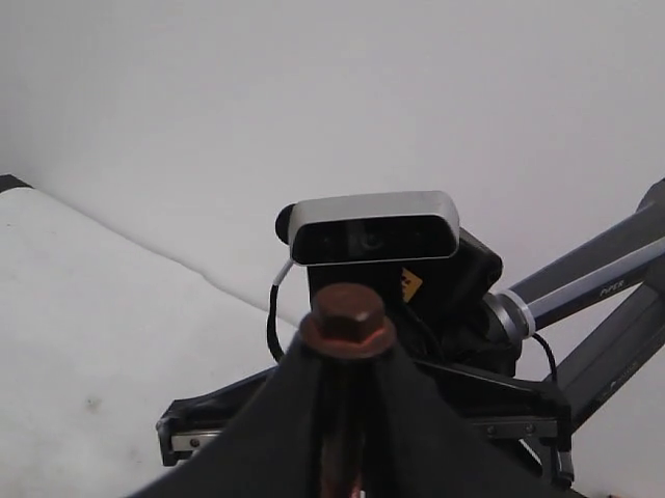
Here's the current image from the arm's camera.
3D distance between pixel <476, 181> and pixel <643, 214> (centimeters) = 23.5
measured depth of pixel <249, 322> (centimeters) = 74.2
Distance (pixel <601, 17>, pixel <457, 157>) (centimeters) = 20.2
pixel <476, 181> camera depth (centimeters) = 62.4
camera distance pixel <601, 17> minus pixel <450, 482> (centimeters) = 47.5
